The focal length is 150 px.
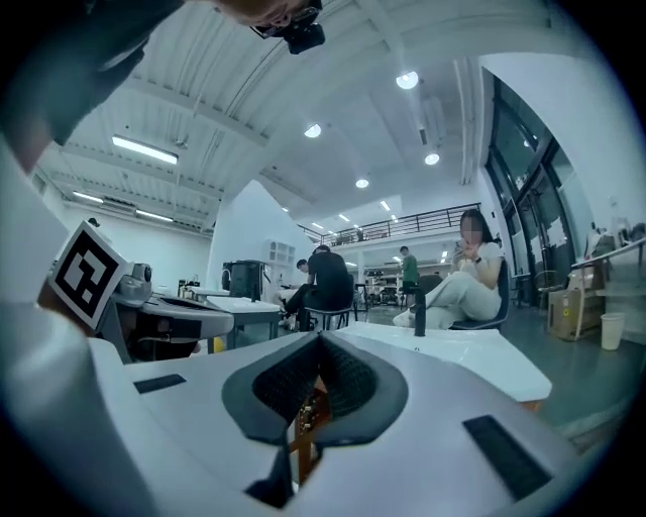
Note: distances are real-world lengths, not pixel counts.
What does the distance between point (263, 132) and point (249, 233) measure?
2348mm

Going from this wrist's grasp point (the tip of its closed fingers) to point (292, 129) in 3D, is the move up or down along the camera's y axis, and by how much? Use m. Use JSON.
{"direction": "up", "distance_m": 1.515}

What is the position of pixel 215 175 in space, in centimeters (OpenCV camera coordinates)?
(-204.3, -152.7, 240.5)

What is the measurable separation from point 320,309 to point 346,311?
0.275 meters

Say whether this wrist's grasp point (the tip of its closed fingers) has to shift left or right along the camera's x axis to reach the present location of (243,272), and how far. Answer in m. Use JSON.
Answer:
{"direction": "left", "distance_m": 1.346}

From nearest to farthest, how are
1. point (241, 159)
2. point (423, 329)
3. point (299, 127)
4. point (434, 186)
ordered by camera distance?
point (423, 329) < point (299, 127) < point (241, 159) < point (434, 186)

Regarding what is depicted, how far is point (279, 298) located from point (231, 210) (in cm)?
217.2

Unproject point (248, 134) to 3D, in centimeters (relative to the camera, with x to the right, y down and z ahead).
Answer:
(-93.2, -153.9, 155.6)

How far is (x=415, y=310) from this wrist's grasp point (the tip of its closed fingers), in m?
0.549

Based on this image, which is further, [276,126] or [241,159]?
[241,159]

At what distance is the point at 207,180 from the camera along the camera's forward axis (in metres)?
2.508

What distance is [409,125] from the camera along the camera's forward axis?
319.3cm

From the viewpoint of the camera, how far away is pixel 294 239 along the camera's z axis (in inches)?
188.83

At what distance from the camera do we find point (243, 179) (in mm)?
2354

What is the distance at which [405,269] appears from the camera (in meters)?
3.088

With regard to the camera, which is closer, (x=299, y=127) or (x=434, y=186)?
(x=299, y=127)

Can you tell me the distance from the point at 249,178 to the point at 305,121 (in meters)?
1.390

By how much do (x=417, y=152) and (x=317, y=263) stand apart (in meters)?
5.424

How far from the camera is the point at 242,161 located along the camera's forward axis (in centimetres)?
211.2

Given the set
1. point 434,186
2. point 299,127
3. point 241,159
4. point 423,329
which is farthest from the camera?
point 434,186

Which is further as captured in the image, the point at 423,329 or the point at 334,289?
the point at 334,289

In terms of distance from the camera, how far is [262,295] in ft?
8.690

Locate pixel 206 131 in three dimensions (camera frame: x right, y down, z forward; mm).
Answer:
(-1625, -1735, 1489)

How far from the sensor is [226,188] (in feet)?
9.062

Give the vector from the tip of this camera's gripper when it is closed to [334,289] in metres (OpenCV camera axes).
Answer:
(0.140, 0.294, 1.357)

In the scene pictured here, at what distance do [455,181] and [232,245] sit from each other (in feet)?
24.834

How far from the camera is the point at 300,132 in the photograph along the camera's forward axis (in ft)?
5.001
